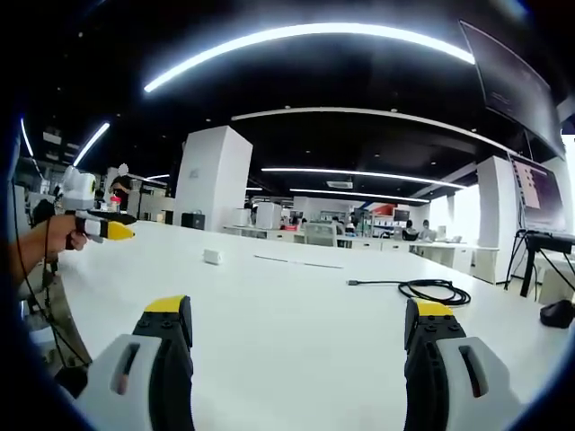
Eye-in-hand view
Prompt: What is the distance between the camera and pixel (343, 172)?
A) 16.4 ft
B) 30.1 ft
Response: A

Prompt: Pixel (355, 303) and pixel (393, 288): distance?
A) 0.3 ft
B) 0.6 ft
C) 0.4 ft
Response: C

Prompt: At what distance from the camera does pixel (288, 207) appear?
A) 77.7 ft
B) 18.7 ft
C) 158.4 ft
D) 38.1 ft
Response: B

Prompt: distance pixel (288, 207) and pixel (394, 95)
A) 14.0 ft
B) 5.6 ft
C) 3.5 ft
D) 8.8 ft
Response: A

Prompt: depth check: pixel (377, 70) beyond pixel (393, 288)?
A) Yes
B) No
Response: A

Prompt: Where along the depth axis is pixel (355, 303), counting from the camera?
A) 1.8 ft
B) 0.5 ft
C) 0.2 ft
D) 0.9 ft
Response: D

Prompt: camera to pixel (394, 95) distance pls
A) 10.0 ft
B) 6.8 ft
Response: B

